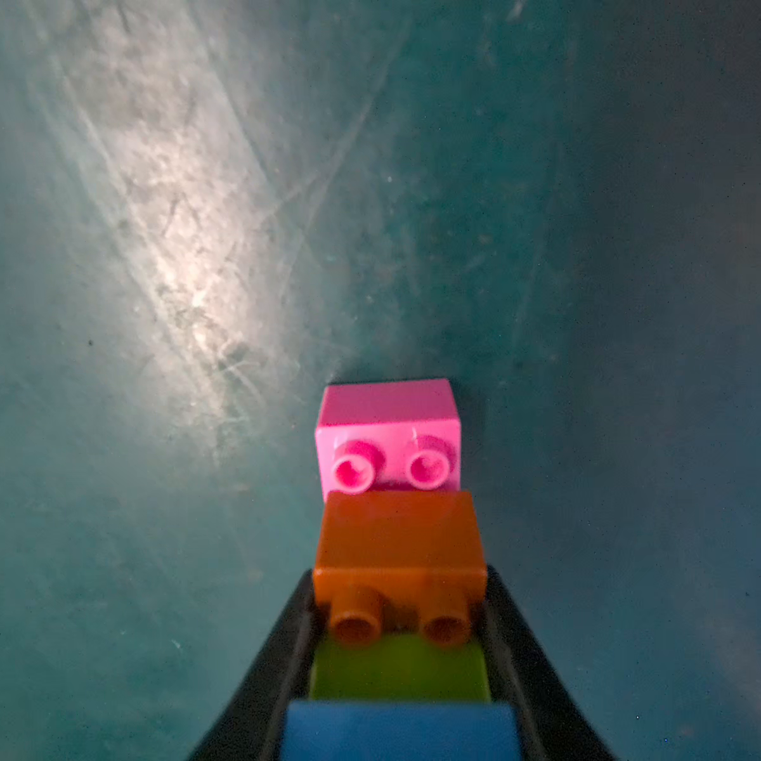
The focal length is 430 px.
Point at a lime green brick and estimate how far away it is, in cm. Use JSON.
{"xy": [399, 672], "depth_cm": 7.3}
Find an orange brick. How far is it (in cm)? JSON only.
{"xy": [394, 553], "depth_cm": 7.8}
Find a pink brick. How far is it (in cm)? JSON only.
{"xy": [389, 422], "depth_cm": 9.1}
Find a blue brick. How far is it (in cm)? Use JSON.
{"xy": [399, 730], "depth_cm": 5.7}
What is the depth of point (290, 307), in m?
0.10
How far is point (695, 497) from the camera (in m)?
0.13
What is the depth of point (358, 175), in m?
0.09
